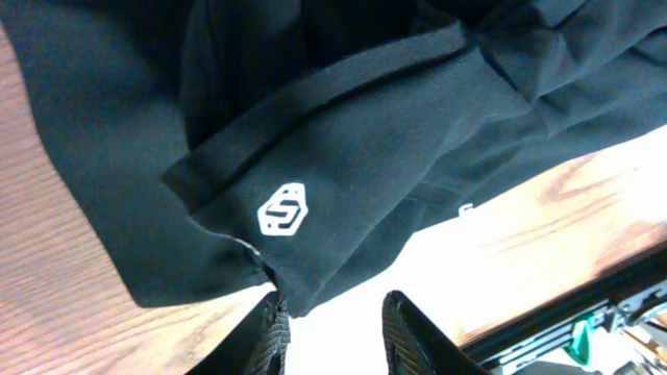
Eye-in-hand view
[request] Is the fabric at (401, 104) less than 3cm from the gripper's fingertips?
[reply] No
